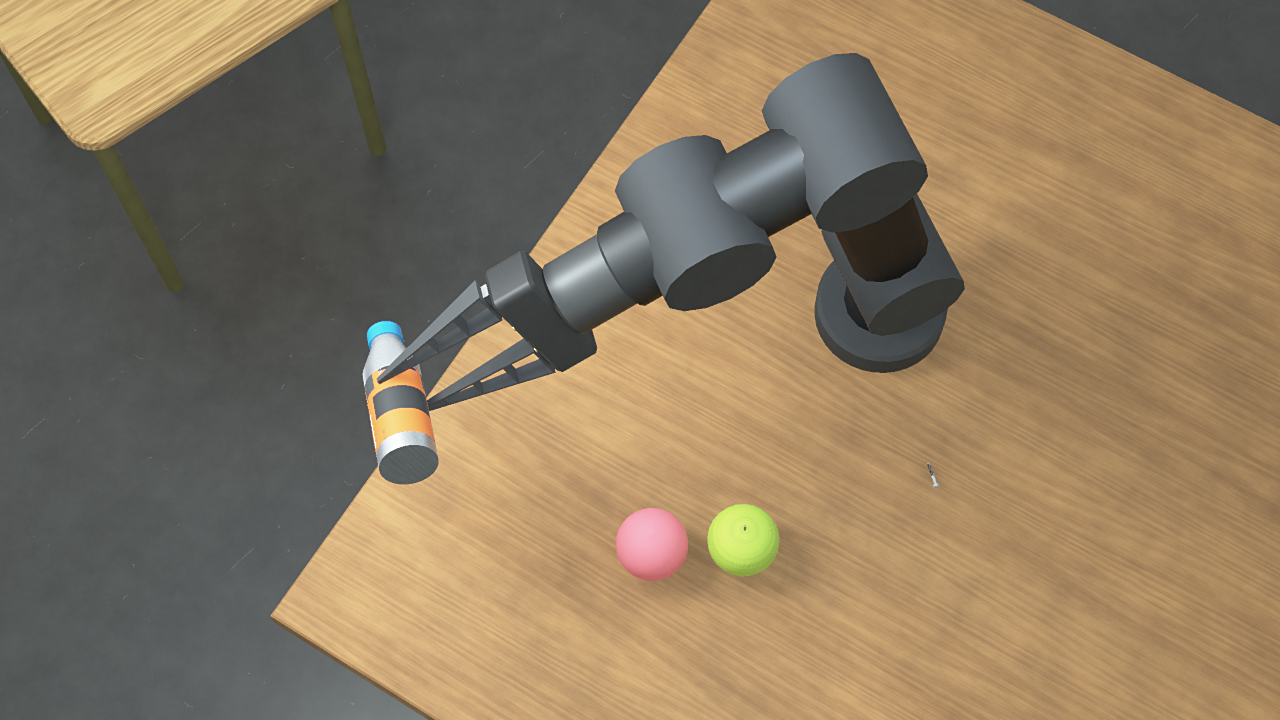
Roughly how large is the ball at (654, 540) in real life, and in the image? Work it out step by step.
True size ≈ 6.4 cm
Opposite edges: (626, 569), (676, 519)
Apparent size = √((676 - 626)² + (569 - 519)²) = 71 px
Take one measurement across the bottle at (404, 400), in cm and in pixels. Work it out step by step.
True size ≈ 4.8 cm
Opposite edges: (368, 408), (425, 397)
Apparent size = √((425 - 368)² + (408 - 397)²) = 58 px
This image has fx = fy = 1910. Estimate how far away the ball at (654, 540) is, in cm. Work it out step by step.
Distance from the camera = focal length × true size / apparent size = 1910 × 6.4 / 71 = 172.2 cm
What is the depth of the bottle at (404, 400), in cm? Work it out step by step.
Distance from the camera = focal length × true size / apparent size = 1910 × 4.8 / 58 = 158.1 cm
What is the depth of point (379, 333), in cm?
163.7
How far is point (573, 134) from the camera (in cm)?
301.9
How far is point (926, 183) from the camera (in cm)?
194.1
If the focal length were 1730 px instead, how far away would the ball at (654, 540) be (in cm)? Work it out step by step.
Distance from the camera = focal length × true size / apparent size = 1730 × 6.4 / 71 = 155.9 cm
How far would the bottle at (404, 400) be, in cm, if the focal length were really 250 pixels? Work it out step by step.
Distance from the camera = focal length × true size / apparent size = 250 × 4.8 / 58 = 20.7 cm
